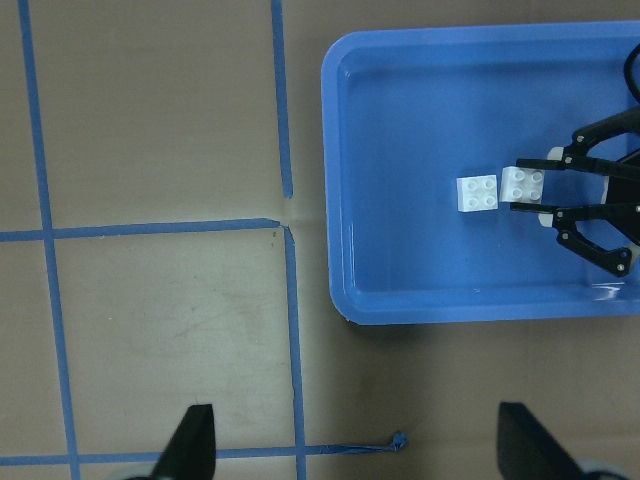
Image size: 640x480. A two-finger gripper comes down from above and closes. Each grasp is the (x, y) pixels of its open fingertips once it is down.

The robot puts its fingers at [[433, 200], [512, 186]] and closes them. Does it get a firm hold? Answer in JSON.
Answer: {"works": false, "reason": "blocked"}

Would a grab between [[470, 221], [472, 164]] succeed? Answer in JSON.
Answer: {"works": true}

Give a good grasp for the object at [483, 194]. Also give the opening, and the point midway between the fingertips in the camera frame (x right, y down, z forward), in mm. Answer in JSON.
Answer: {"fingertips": [[464, 163], [482, 224]], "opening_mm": 62, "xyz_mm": [146, -46, 447]}

